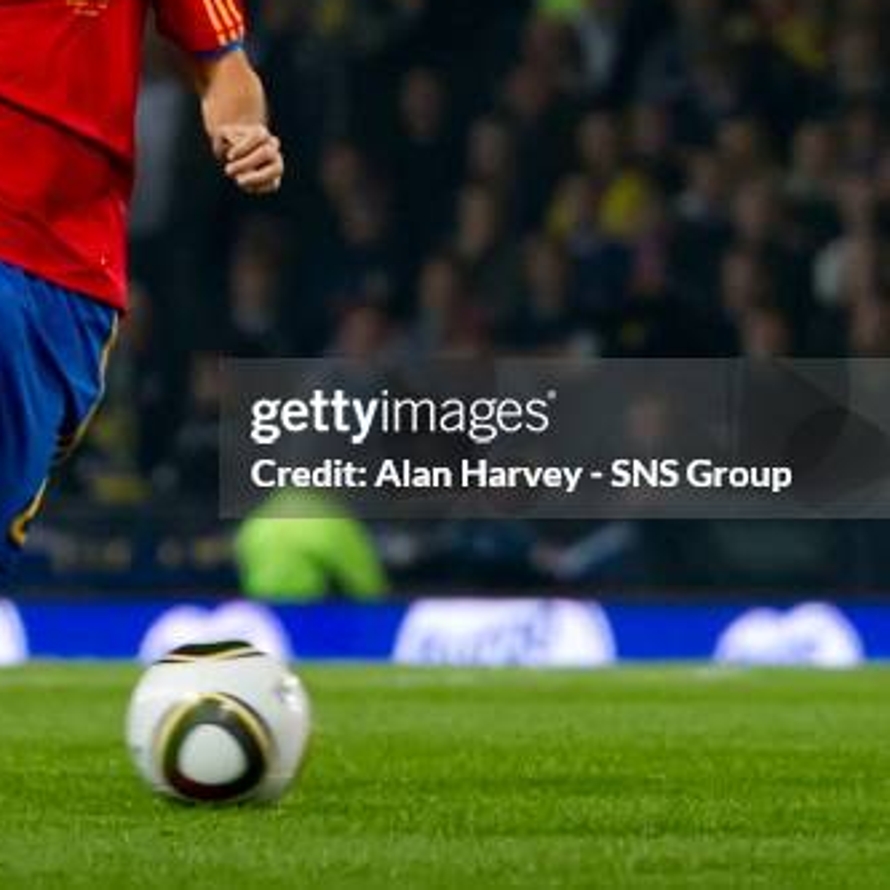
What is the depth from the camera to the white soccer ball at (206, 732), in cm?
1231.2
